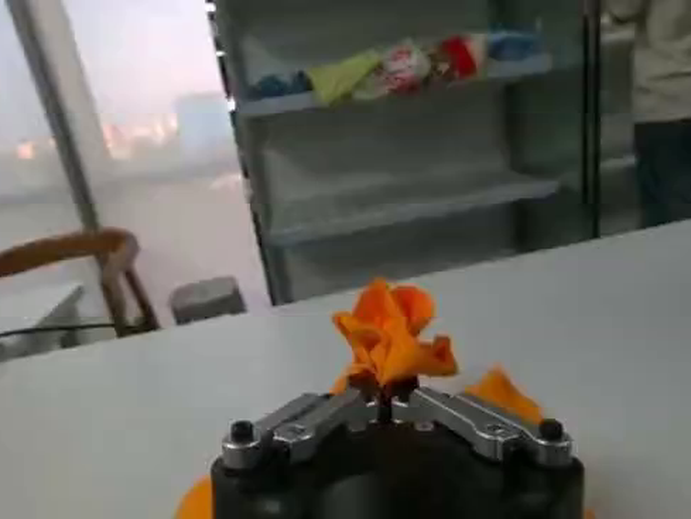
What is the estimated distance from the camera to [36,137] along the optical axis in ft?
5.729

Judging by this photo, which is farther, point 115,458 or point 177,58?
point 177,58

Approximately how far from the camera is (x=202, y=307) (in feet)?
5.333

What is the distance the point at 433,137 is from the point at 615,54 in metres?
0.616

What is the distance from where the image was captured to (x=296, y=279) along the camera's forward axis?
176.4cm

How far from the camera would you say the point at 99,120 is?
174.9cm

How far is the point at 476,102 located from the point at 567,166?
432mm

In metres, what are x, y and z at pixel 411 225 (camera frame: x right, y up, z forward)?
(0.249, 0.126, 1.745)

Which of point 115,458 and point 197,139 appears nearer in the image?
point 115,458

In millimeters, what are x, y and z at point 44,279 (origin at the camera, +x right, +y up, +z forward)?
(-1169, -78, 1819)

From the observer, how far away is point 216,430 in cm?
42.6

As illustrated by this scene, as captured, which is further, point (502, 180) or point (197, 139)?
point (197, 139)

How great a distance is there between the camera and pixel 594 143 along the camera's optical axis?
1.279 meters

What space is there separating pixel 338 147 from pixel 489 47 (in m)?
0.594

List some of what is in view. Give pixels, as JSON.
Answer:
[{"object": "crumpled tuft", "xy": [387, 331]}]

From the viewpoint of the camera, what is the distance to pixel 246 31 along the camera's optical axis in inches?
60.74

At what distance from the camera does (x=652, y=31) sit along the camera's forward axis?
1143 millimetres

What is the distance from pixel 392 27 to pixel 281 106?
0.598 m
